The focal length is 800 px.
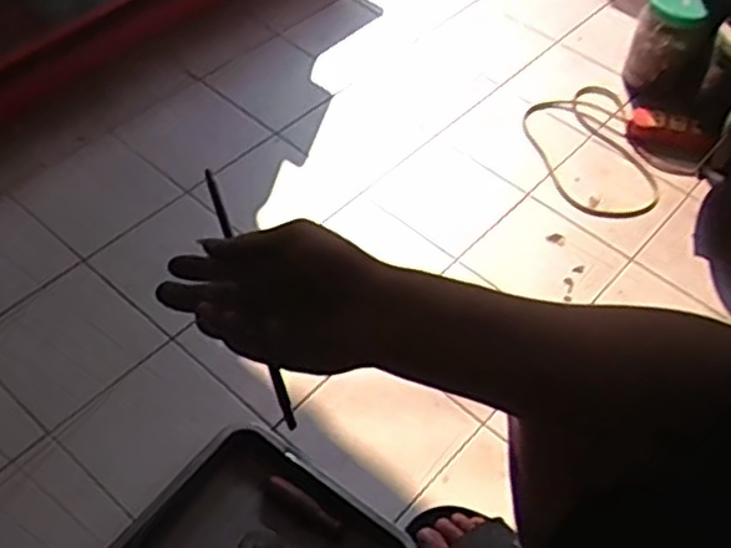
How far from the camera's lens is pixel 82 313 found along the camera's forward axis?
1095mm

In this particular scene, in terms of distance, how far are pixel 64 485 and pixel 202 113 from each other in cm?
62.9

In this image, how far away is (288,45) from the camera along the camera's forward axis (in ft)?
4.874

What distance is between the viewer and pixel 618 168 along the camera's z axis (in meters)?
1.362

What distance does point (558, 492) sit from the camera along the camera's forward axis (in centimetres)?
55.1

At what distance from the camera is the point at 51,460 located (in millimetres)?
982

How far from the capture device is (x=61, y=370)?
104.8 cm

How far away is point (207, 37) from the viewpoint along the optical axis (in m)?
1.436

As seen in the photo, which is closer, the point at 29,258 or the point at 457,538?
the point at 457,538

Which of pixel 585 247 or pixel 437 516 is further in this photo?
pixel 585 247

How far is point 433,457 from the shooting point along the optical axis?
99.4 centimetres

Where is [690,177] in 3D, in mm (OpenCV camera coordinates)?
(540, -160, 1322)

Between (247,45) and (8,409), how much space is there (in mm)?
770

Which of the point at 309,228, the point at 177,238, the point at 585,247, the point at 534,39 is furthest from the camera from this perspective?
the point at 534,39

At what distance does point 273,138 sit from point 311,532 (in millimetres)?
673

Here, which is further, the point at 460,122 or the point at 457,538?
the point at 460,122

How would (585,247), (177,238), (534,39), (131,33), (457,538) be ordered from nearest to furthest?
(457,538) < (177,238) < (585,247) < (131,33) < (534,39)

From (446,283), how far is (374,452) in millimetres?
566

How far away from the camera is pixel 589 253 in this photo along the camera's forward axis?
4.098ft

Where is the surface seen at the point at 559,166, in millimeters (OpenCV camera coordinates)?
(322, -179, 1322)

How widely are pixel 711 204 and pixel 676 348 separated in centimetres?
85.0

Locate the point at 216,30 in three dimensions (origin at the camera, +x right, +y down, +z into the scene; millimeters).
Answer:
(-267, -436, 1435)

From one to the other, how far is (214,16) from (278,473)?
86.3 centimetres
